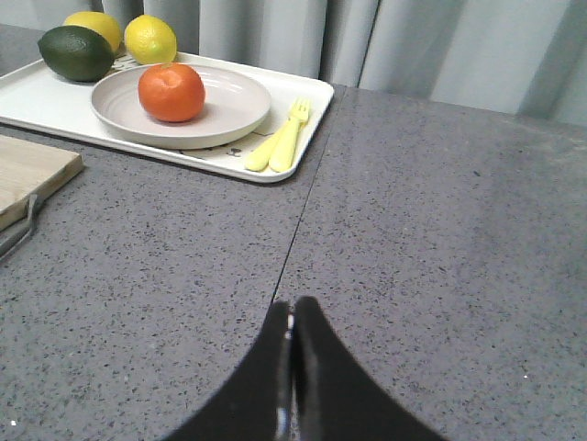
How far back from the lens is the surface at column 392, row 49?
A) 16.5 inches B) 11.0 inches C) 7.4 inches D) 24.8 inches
D)
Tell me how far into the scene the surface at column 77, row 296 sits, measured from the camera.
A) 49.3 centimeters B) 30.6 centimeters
B)
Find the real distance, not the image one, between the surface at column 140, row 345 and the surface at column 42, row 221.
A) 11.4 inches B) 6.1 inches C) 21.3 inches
B)
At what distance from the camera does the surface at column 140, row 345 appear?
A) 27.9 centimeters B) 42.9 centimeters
A)
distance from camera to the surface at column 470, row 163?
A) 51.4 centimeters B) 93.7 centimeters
A)
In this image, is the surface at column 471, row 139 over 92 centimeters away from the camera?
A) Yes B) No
B)
